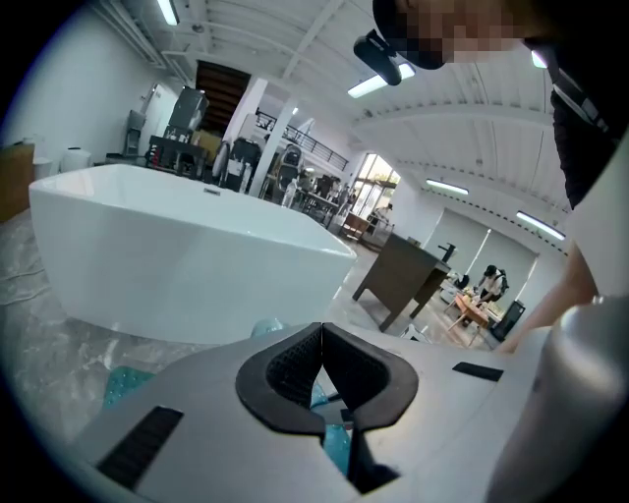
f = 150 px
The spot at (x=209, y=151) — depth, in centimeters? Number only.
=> 213.5
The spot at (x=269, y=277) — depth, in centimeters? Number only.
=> 49.4
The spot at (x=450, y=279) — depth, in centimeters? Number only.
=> 367.7
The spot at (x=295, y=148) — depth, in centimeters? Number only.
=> 223.9
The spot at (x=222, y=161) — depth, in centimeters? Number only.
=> 247.9
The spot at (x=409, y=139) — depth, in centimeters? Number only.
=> 253.9
